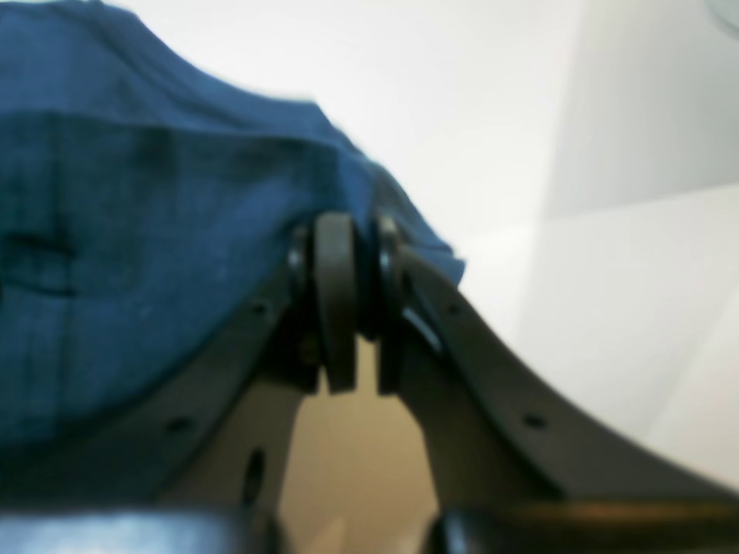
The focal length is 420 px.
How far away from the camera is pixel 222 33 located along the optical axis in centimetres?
27.8

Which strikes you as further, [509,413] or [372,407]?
[372,407]

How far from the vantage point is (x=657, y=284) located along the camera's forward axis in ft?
0.900

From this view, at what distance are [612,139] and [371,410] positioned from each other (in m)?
0.245

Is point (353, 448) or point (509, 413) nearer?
point (509, 413)

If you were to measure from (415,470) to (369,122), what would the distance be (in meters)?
0.212

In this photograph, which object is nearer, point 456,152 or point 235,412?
point 235,412

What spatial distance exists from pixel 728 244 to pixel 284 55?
321mm

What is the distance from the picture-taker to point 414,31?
11.78 inches

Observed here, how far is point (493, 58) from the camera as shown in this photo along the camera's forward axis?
302 mm

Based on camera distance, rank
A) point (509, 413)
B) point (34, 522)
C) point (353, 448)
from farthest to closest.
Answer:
point (353, 448), point (509, 413), point (34, 522)

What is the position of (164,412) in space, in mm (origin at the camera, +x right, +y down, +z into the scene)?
(-29, 19, 59)

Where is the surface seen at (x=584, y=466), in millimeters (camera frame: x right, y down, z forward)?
(25, 22, 50)

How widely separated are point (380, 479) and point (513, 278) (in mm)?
142

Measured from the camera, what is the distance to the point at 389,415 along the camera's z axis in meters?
0.228

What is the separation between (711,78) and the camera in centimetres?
31.2

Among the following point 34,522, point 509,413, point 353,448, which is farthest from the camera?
point 353,448

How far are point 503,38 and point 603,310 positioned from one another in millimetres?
203

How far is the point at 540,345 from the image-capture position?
0.257 meters

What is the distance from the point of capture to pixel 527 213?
0.277 metres

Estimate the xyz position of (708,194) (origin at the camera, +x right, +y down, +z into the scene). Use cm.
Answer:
(23.0, -5.6, 29.0)

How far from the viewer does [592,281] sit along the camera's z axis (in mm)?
272

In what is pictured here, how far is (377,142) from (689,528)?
263 millimetres
